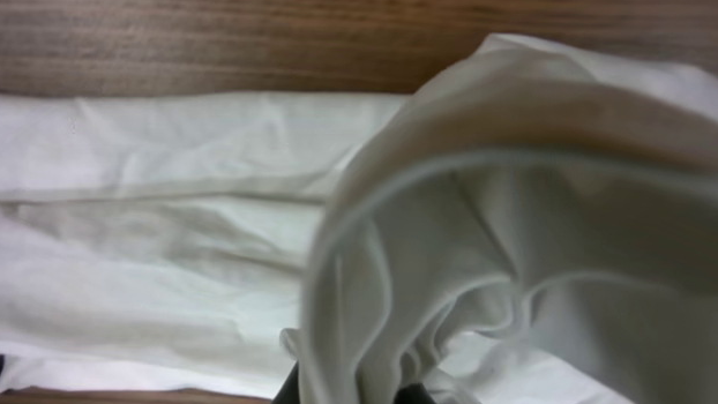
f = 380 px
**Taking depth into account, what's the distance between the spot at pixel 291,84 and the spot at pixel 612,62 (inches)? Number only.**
4.6

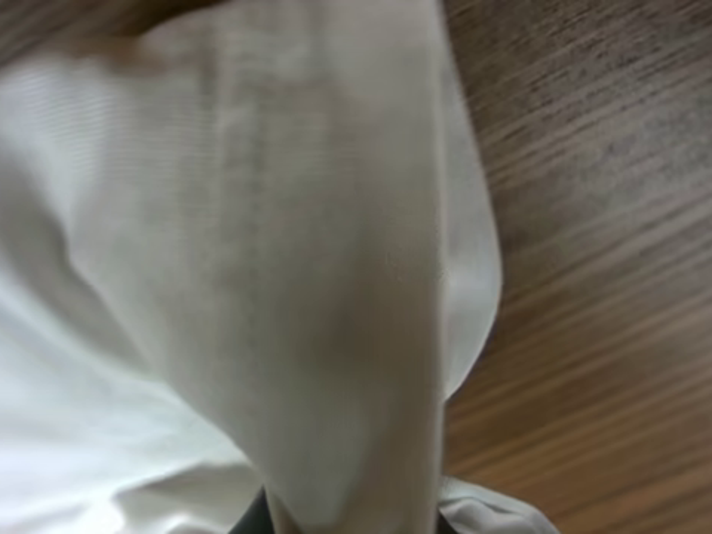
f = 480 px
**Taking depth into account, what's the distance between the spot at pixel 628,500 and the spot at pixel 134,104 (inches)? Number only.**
8.1

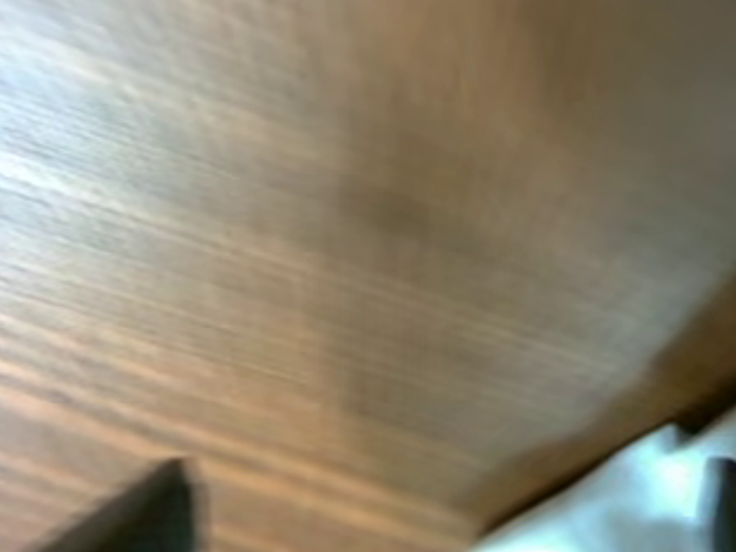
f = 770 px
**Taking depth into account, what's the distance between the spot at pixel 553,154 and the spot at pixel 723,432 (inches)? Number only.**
2.7

